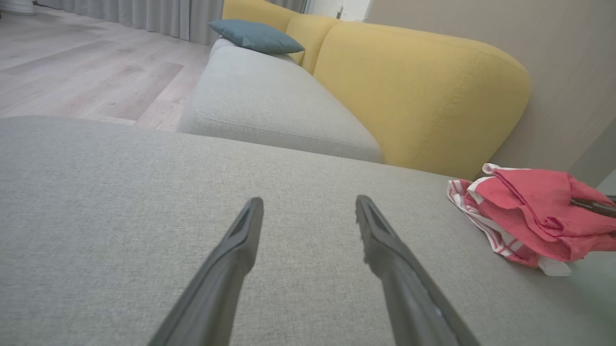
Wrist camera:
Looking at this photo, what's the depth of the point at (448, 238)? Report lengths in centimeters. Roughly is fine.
About 31 cm

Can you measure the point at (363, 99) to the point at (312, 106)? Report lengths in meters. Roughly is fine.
About 0.31 m

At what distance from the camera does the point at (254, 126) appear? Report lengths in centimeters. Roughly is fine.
About 56 cm

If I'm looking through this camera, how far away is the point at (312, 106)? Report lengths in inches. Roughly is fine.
About 28 in

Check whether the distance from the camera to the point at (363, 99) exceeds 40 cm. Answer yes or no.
Yes

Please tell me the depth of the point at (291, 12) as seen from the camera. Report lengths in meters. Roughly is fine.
About 2.43 m

